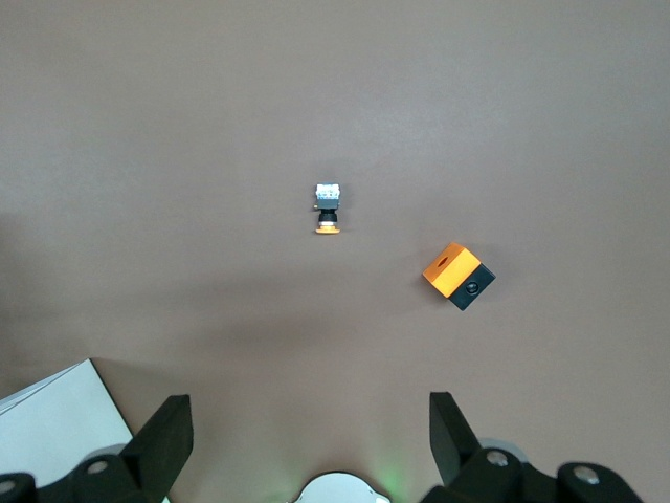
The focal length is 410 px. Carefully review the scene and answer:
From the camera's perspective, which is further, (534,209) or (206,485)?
(206,485)

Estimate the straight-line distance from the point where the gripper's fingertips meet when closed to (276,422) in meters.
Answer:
0.599

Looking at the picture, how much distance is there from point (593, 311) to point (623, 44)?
0.415 meters

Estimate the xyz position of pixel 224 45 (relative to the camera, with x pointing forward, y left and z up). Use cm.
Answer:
(61.3, 17.2, 31.6)

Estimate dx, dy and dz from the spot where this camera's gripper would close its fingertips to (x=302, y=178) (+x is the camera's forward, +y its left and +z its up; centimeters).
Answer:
(47.7, 4.5, 17.7)

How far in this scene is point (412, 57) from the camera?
2.002ft

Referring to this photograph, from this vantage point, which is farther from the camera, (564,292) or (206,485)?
(206,485)

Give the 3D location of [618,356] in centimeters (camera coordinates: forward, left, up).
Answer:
(67.7, -47.3, -17.5)

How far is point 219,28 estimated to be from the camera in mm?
610

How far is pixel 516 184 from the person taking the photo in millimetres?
637

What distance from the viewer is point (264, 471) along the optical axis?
720 millimetres

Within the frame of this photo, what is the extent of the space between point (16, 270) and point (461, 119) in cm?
76.7

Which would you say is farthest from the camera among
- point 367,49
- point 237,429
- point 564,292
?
point 237,429

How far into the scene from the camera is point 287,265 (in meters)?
0.663

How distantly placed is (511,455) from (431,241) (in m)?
0.564

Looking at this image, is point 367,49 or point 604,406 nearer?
point 367,49

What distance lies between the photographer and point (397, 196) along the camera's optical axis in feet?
2.110

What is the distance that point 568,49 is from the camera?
605 mm

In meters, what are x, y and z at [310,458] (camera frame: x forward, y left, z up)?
(0.715, 0.048, -0.364)

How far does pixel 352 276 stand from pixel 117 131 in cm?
43.8

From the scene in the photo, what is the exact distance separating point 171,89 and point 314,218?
298mm

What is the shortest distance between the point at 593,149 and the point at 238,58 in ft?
1.860

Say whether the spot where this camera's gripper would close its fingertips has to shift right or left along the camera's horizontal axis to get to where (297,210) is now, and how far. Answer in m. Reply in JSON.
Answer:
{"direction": "left", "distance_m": 0.053}

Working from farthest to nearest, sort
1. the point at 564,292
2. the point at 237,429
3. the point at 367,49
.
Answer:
the point at 237,429
the point at 564,292
the point at 367,49

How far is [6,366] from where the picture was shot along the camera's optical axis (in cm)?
69.6

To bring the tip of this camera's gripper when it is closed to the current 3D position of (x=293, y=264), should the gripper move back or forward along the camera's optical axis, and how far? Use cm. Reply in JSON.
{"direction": "forward", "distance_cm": 49.9}

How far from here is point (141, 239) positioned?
2.167 ft
